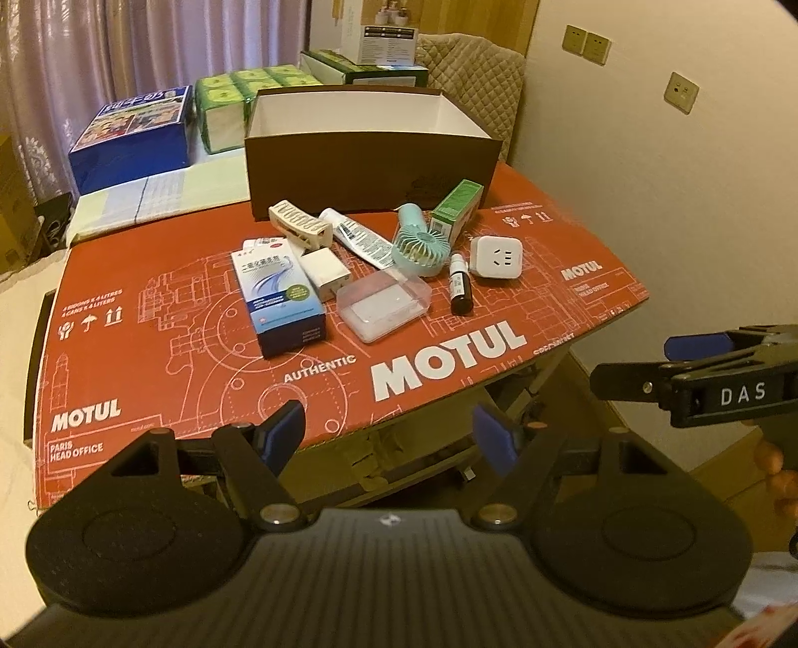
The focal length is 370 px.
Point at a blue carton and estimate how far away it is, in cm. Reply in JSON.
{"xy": [137, 138], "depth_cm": 45.3}
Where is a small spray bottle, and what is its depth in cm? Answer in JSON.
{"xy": [461, 295], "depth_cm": 37.9}
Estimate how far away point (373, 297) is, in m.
0.384
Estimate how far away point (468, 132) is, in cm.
54.6
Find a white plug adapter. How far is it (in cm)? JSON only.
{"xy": [497, 257], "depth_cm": 41.4}
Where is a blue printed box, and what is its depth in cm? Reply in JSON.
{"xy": [287, 311], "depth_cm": 31.8}
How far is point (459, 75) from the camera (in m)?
0.885
